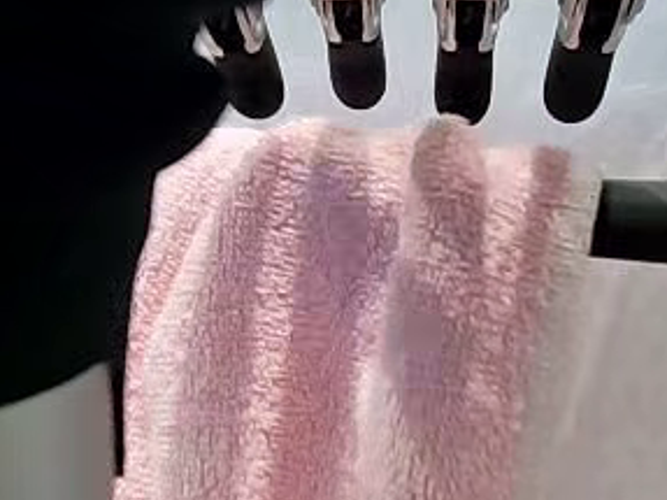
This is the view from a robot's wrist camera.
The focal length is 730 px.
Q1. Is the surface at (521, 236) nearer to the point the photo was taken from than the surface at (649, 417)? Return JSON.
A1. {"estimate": true}

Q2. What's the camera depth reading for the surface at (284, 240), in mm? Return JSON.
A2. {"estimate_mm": 162}

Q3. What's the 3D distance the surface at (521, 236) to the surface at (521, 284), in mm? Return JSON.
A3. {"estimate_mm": 9}

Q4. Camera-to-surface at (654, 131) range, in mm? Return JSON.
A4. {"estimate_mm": 246}

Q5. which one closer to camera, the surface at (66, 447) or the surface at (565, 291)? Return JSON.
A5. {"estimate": "surface at (66, 447)"}

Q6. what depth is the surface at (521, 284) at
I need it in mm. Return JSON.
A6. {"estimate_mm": 133}

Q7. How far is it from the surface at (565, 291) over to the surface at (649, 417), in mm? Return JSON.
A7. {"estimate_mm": 90}

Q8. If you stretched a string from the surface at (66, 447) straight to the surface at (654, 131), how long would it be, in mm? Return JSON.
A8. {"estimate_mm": 231}

